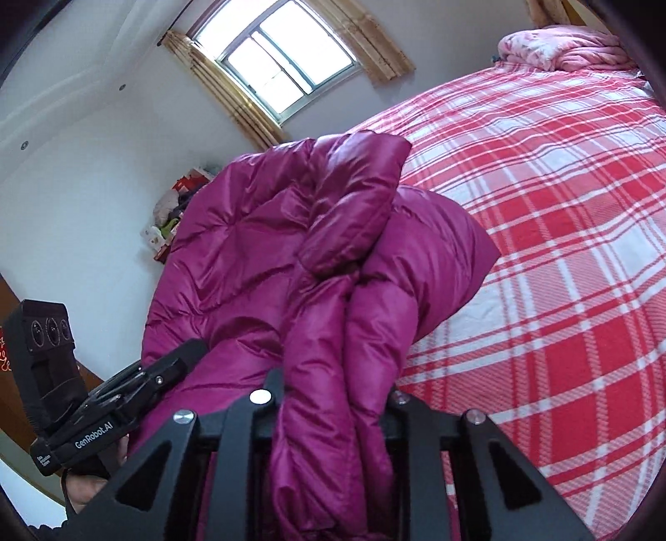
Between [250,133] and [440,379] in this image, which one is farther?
[250,133]

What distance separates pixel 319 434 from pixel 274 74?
100.09 inches

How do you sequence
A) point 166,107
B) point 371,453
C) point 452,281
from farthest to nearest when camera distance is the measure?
point 166,107, point 452,281, point 371,453

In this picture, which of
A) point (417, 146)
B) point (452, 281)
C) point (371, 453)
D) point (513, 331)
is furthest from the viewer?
point (417, 146)

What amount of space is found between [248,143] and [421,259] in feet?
8.580

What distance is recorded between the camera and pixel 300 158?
14.4 centimetres

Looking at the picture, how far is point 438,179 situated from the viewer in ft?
1.024

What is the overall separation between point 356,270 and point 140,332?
2303 mm

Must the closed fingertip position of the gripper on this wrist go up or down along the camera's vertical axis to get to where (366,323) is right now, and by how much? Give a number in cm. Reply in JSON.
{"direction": "up", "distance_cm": 2.4}

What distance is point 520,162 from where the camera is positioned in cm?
22.1

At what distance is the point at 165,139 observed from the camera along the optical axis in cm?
213.3

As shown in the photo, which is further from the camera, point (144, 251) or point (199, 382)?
point (144, 251)

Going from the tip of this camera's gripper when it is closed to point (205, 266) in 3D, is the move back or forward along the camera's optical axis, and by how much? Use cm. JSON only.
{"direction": "forward", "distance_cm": 3.0}

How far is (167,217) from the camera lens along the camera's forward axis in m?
1.881

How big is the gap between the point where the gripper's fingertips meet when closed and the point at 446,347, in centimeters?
8.1

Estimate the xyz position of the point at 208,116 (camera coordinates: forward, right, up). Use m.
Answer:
(1.982, -1.184, 1.714)

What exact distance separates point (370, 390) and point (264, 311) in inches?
2.83

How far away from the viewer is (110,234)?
1.610 metres

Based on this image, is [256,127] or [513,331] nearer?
[513,331]

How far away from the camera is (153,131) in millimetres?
2019

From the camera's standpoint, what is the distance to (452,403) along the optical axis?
122mm

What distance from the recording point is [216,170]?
2.382 meters

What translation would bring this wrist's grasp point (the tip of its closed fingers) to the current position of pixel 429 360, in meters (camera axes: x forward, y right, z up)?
(0.023, 0.067, -0.013)

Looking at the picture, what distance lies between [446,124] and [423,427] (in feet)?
1.959

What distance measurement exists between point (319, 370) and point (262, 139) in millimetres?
2420

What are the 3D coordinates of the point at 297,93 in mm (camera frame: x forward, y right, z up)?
(1786, -245, 1699)

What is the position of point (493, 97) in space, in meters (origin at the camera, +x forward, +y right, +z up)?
(0.404, 0.428, 0.475)
